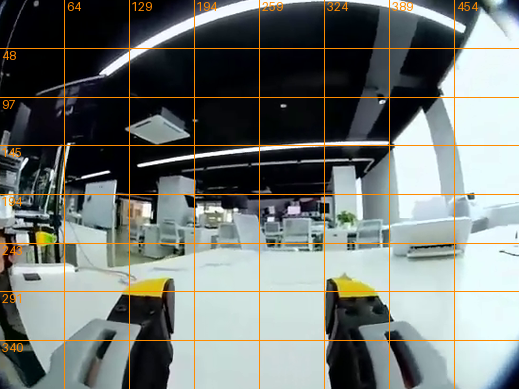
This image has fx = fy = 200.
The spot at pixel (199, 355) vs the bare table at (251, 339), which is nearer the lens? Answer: spot at pixel (199, 355)
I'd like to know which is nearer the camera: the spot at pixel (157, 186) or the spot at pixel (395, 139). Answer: spot at pixel (395, 139)
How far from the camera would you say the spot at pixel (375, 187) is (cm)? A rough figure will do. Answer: 508
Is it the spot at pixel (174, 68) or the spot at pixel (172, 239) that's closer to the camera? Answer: spot at pixel (174, 68)
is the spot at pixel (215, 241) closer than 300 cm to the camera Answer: nope
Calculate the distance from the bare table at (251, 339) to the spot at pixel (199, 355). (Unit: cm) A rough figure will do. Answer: 8
